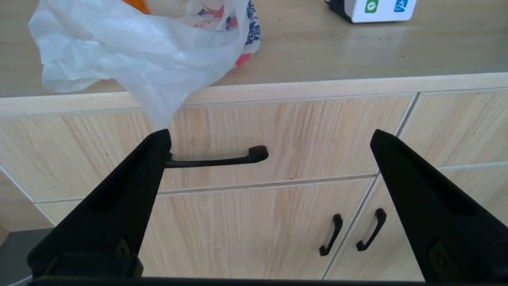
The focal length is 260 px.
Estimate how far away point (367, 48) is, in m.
0.300
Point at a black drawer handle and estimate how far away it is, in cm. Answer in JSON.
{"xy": [362, 246], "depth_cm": 46.8}
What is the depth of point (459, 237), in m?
0.072
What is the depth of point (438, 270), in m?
0.080
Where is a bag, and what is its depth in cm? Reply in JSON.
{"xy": [164, 46], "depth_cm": 17.6}
